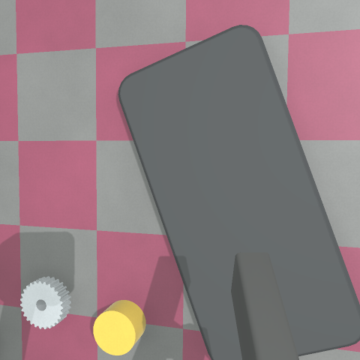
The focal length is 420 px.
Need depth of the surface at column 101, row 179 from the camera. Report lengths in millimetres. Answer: 213 millimetres.
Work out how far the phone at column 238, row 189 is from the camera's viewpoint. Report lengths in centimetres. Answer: 19 centimetres.
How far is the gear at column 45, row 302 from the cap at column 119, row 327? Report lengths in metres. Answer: 0.05 metres.
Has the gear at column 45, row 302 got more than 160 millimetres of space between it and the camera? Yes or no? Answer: Yes.
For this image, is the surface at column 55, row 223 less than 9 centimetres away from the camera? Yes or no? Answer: No.
